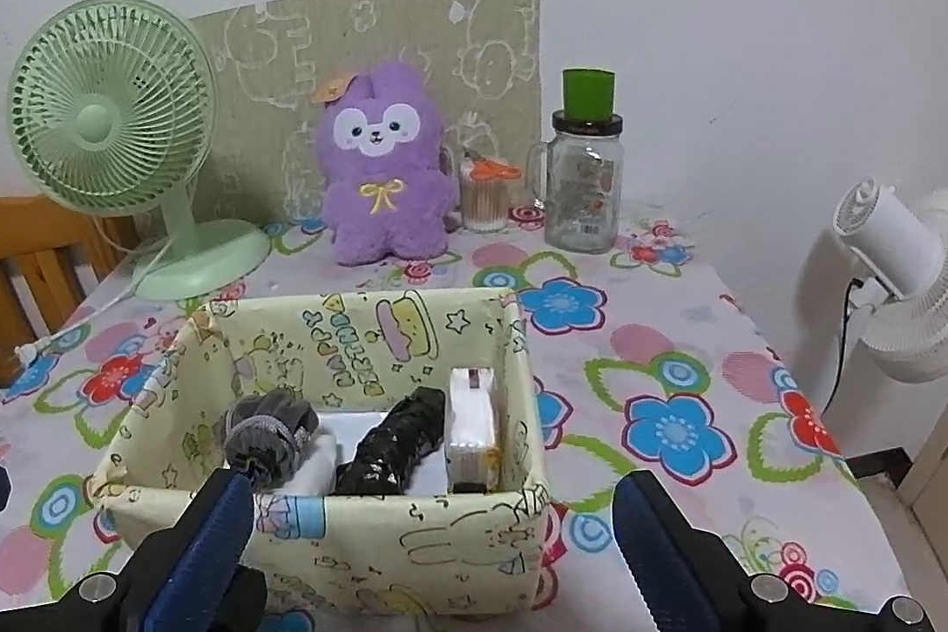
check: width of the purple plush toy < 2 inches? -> No.
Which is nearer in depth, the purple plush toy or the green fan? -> Closer: the green fan
